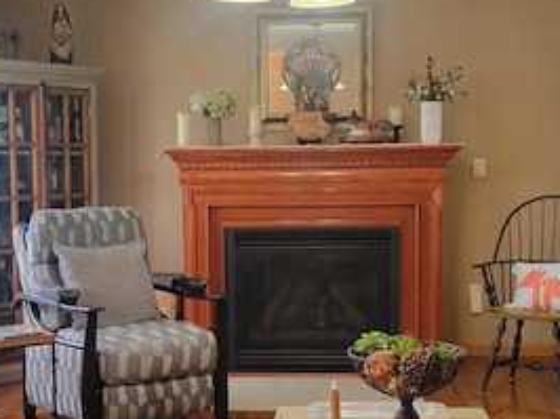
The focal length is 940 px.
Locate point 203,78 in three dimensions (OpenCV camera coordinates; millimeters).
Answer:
(-484, -815, 5967)

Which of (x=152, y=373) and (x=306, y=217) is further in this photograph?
(x=306, y=217)

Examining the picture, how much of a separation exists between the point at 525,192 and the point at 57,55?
298 centimetres

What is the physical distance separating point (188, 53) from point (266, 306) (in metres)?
1.68

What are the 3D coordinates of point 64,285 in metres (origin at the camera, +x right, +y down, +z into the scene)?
(-1.03, 0.36, 4.44)

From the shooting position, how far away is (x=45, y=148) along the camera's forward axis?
5.50 metres

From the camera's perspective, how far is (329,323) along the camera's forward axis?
558 cm

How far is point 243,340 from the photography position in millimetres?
5568

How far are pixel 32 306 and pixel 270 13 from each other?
8.05ft

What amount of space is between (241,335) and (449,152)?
1617 mm

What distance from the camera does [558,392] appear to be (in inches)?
198

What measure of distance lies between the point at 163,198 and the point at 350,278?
52.8 inches

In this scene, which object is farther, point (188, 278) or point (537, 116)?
point (537, 116)

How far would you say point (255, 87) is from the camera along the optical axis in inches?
232

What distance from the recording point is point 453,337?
5.94 m

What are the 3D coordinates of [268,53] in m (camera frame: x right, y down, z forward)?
(-0.07, -0.96, 5.90)

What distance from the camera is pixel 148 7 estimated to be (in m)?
5.97

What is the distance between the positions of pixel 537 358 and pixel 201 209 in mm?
2303

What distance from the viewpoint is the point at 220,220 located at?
5.49 m

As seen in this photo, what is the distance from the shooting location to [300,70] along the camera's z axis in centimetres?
589

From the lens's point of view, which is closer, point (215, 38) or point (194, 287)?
point (194, 287)
